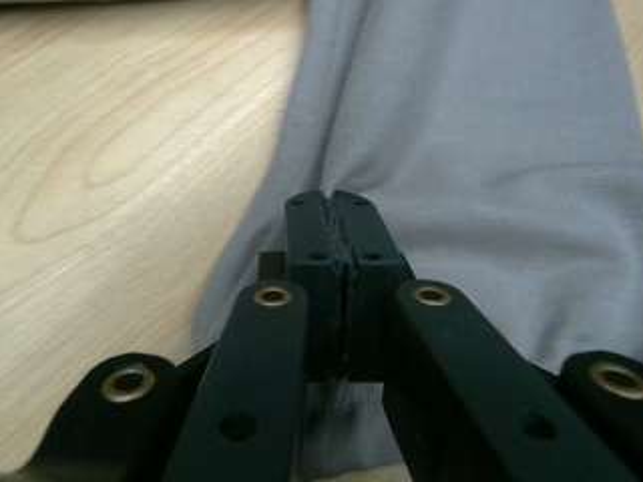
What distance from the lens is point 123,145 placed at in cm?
12.3

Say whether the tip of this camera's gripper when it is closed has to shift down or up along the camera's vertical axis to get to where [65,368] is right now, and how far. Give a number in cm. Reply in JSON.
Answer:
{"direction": "down", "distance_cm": 2.9}

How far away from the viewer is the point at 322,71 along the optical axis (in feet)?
0.450

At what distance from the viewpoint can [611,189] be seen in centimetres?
15.9

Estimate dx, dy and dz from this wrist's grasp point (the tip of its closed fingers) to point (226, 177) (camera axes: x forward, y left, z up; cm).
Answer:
(1.3, 3.1, 2.0)

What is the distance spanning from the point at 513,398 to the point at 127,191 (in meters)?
0.106

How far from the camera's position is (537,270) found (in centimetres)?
14.5

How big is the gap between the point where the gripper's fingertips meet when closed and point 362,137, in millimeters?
38

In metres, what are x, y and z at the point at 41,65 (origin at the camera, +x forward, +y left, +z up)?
(0.128, 0.086, 0.054)

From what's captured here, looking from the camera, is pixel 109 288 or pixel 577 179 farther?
pixel 577 179

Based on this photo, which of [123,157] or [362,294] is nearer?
[362,294]

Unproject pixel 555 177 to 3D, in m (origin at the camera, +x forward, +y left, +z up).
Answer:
(0.156, -0.081, 0.022)

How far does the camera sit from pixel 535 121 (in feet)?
0.550

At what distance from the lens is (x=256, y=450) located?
48 mm

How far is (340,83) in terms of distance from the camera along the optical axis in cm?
13.9

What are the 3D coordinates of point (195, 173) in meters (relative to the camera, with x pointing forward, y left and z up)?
(0.124, 0.036, 0.019)

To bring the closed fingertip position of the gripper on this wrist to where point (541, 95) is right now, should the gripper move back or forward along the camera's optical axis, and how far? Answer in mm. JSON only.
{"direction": "forward", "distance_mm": 59}

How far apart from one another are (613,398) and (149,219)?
0.106 meters

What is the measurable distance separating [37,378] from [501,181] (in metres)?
0.148

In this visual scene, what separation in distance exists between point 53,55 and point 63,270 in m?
0.071

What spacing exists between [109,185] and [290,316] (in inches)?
2.99

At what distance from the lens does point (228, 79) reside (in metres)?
0.137

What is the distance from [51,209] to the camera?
113 millimetres

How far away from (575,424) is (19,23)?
175 millimetres

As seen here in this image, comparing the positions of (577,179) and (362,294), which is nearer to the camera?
(362,294)
